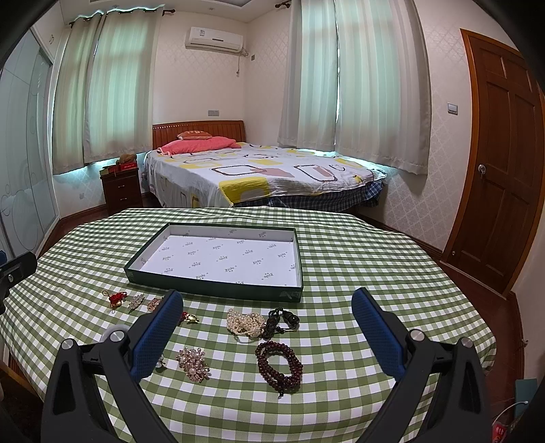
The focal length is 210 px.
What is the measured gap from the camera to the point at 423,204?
4.357 ft

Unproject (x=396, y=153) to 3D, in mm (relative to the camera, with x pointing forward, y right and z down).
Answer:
(1352, 1059, -653)

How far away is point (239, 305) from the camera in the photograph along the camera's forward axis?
0.32m

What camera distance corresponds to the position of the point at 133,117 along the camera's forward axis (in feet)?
6.03

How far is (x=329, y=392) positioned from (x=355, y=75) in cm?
208.3

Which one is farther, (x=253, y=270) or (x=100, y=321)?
(x=253, y=270)

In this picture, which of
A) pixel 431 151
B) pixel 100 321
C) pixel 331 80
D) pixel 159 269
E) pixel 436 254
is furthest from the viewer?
pixel 331 80

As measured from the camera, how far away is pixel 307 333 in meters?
0.27

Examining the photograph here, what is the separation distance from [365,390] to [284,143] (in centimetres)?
243.8

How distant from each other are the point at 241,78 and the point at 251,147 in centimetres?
130.8

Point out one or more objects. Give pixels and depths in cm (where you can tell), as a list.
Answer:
- black beaded cord (282, 320)
- gold-and-pearl cluster brooch (192, 364): 20.9 cm
- dark red wooden bead bracelet (279, 365)

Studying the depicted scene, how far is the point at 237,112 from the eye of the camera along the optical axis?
277.1 cm

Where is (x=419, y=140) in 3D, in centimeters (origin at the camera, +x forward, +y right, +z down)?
(112.4, 115.3, -70.1)

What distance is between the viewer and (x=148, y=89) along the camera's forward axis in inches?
68.58

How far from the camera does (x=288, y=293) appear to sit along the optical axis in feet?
1.05

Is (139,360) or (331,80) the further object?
(331,80)

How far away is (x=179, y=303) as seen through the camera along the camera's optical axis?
10.4cm

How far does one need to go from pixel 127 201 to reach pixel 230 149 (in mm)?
1318
